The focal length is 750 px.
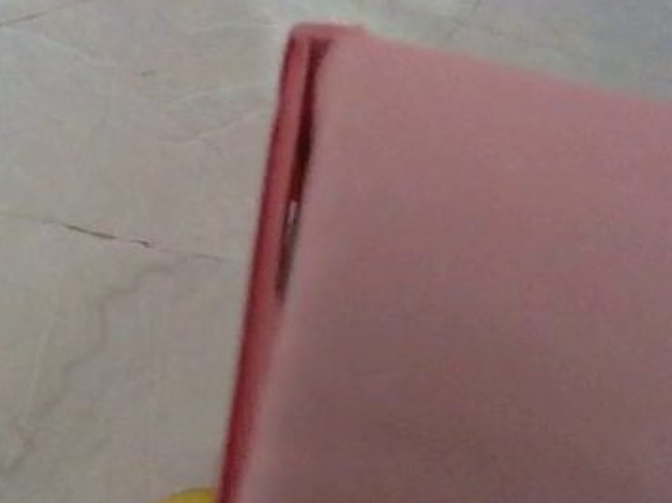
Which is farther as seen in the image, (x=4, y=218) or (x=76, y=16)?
(x=76, y=16)

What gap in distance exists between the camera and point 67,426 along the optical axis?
12.4cm

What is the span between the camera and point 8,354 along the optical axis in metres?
0.13

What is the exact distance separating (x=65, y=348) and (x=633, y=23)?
0.16m

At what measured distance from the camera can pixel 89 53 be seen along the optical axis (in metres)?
0.16

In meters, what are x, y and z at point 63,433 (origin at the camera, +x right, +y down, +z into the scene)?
(-0.047, 0.032, 0.123)

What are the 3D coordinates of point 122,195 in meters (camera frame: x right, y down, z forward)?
(-0.043, -0.011, 0.146)

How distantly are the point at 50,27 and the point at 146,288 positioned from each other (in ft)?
0.23

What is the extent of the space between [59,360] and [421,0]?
12.2 centimetres

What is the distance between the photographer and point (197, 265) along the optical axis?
0.468 ft

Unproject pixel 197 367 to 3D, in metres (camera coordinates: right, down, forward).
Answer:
(-0.025, 0.021, 0.133)

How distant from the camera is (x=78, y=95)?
0.508ft

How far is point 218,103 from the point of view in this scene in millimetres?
161

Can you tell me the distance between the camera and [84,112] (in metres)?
0.15

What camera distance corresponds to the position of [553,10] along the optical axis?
19.4cm

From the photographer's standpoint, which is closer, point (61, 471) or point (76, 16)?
point (61, 471)

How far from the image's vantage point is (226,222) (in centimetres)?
14.8

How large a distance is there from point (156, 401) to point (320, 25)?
91 mm

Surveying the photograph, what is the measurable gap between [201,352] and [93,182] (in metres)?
0.04

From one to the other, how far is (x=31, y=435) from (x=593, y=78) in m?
0.15
